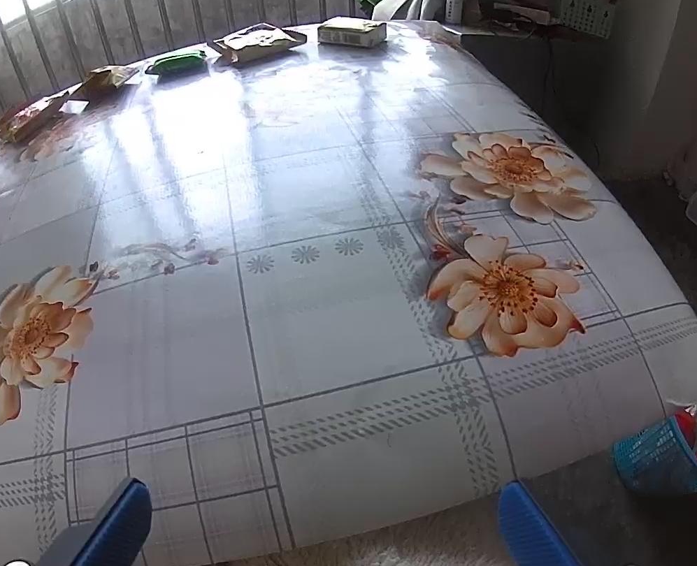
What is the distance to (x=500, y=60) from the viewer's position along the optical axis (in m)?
0.905

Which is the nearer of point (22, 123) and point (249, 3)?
point (22, 123)

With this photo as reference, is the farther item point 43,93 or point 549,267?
point 43,93

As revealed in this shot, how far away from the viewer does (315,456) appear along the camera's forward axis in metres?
0.165

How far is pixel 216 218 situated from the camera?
271mm

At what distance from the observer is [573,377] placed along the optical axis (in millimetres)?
186

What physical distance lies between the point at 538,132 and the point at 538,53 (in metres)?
0.802

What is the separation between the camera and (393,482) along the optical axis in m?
0.160

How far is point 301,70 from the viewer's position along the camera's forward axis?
0.456 m

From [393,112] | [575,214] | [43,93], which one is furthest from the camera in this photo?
[43,93]

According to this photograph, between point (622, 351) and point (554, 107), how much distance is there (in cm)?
110.3

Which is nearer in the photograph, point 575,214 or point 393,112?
point 575,214

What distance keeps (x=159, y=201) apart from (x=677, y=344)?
0.350 m

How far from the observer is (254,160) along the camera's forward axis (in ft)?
1.042

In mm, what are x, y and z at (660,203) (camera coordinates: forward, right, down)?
(1128, 1015, -313)

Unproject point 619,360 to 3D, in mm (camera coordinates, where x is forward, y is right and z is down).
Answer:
(190, 141, 33)

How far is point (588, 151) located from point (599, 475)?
3.462ft

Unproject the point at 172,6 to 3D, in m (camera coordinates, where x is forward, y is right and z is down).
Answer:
(1.713, -0.822, -1.441)

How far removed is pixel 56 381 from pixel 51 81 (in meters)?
2.353

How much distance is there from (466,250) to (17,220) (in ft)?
1.220

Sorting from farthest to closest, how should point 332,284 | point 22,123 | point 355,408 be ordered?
point 22,123
point 332,284
point 355,408

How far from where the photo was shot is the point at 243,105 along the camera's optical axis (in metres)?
0.394

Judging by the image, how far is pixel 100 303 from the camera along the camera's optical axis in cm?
22.6
